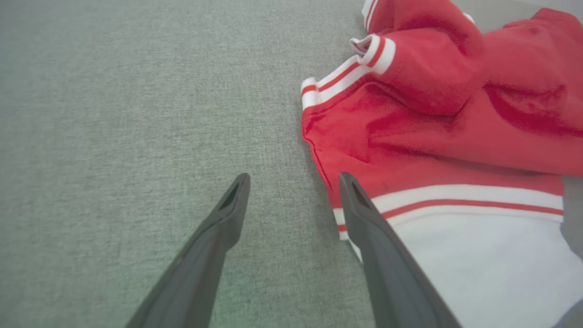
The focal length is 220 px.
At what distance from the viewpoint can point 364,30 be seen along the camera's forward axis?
0.676 feet

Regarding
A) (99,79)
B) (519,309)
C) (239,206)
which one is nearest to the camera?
(239,206)

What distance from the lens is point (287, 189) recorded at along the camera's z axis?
13.0 cm

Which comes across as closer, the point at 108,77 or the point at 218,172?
the point at 218,172

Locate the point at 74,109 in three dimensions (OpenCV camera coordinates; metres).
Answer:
(-0.141, -0.042, 0.137)

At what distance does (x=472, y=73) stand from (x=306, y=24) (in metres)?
0.143

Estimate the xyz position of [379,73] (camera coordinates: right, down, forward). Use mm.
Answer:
(54, -61, 131)

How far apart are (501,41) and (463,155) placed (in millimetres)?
90

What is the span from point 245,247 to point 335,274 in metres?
0.051

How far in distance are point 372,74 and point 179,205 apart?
13.8 centimetres

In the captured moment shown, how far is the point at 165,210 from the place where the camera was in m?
0.118

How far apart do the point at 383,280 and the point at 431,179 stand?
9.9cm

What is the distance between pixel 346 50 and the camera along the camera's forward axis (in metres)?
0.188

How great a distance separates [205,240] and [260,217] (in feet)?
0.170

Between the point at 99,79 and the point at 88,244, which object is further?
the point at 99,79

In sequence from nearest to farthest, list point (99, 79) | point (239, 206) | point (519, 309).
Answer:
point (239, 206)
point (519, 309)
point (99, 79)

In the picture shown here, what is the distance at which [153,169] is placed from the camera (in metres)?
0.126

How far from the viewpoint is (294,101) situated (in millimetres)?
156

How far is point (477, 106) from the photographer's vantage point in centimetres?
13.9

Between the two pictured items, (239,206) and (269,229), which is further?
(269,229)

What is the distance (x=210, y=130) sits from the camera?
139 millimetres

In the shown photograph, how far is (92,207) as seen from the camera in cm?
11.5

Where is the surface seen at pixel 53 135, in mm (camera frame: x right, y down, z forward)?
(-146, -24, 128)
